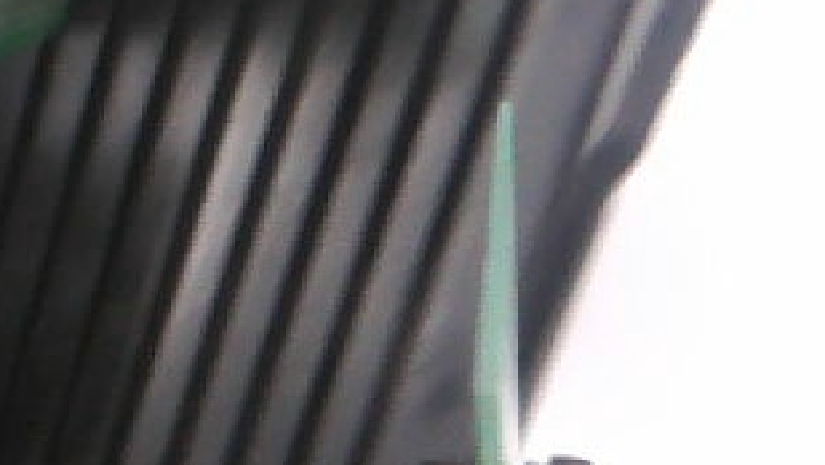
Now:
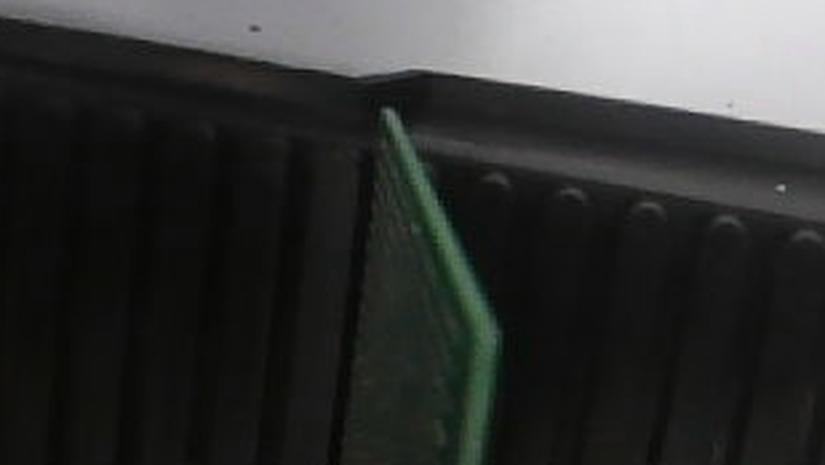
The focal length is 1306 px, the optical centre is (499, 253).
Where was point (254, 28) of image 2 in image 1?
out of view
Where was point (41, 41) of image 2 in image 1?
out of view
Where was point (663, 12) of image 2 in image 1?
out of view
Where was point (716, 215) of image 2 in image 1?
out of view
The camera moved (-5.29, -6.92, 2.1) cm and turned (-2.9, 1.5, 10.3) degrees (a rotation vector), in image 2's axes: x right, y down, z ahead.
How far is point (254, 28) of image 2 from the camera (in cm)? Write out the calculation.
Match in image 1: out of view, so can't triangulate
Depth by eye ≈ 19.8 cm
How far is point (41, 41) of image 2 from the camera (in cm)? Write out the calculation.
Match in image 1: out of view, so can't triangulate
Depth by eye ≈ 18.8 cm
